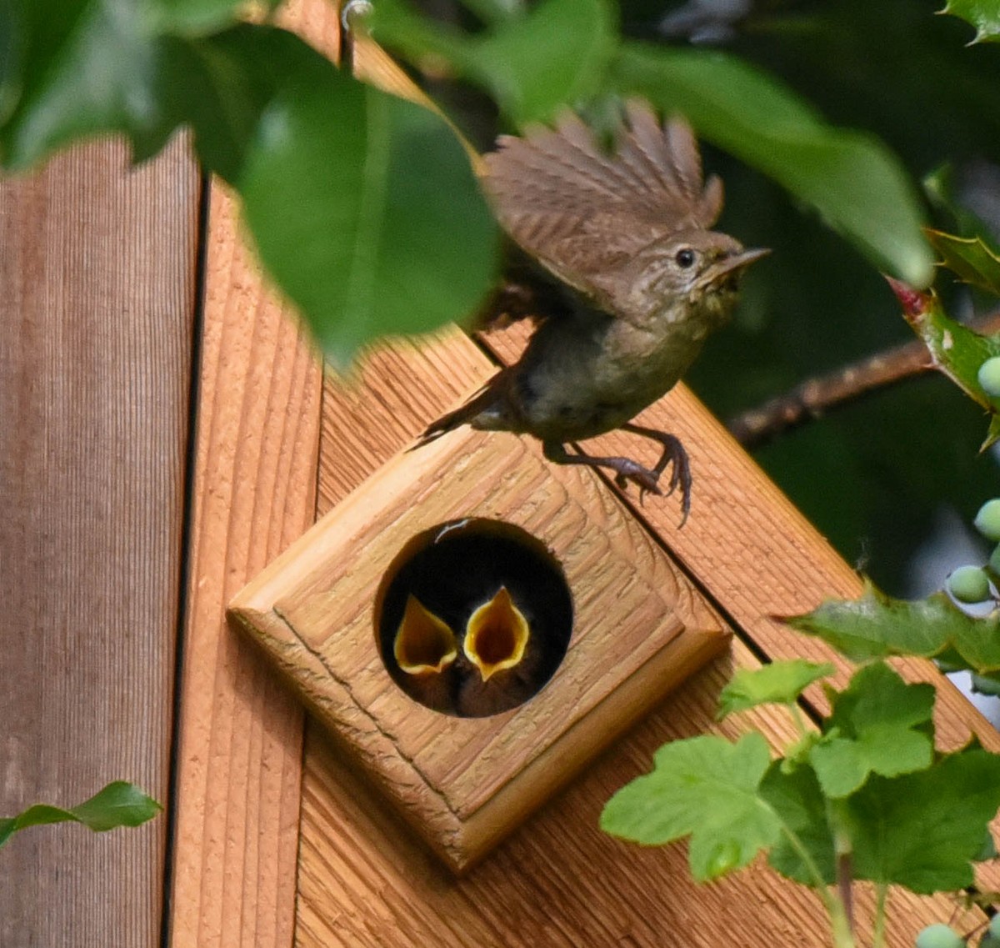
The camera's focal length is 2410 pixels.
Prompt: Depth estimate for the green leaf at 790,148, please.
Response: 50.9 centimetres

Prompt: So how far away from us is pixel 676,86 in this picture?
Response: 51.6 centimetres

Prompt: Quick one: depth of pixel 271,127?
Response: 53.5 centimetres

